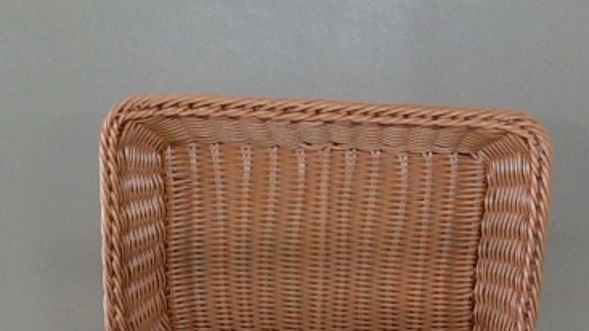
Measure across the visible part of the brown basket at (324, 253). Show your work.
Physical size: about 33.9 cm
Opposite edges: (105, 241), (541, 264)
Apparent size = sqrt((541 - 105)^2 + (264 - 241)^2) = 437 px
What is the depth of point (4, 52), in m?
0.52
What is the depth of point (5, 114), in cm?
53.0
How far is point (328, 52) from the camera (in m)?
0.52
